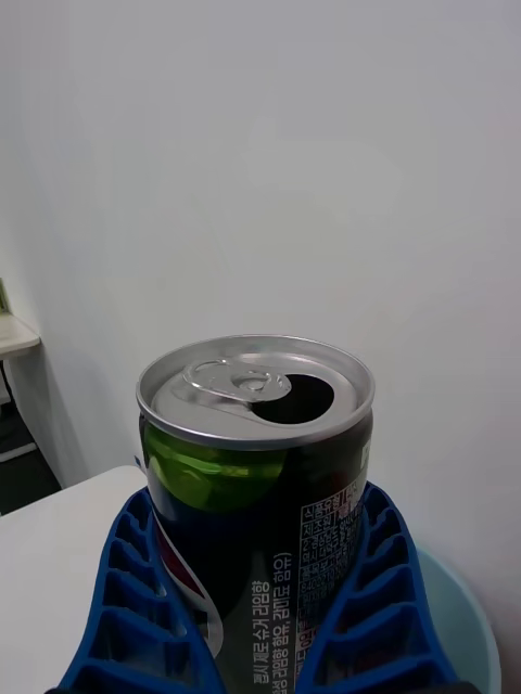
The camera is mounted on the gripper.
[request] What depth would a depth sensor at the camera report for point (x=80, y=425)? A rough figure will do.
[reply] 121 cm
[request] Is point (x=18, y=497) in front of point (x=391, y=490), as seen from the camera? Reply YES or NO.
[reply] NO
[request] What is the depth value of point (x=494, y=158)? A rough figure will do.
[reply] 20 cm
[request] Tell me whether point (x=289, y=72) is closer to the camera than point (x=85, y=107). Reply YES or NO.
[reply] YES
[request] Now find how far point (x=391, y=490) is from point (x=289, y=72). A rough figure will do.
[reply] 30 cm
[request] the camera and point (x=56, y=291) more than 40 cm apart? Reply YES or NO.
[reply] YES
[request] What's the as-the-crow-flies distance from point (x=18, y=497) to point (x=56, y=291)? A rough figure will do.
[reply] 152 cm
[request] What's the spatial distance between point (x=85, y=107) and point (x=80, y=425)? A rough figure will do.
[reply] 87 cm
